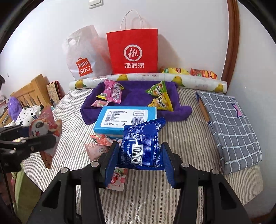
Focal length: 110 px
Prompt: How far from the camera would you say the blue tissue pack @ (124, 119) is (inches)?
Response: around 10.2 inches

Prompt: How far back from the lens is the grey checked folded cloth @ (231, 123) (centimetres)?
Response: around 27.1 centimetres

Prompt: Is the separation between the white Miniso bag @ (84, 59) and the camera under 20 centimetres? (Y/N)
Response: N

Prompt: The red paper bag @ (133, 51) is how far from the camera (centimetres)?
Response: around 41.2 centimetres

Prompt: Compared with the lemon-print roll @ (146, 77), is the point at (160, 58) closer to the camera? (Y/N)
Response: N

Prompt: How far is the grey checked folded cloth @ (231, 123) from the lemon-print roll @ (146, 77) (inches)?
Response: around 15.5 inches

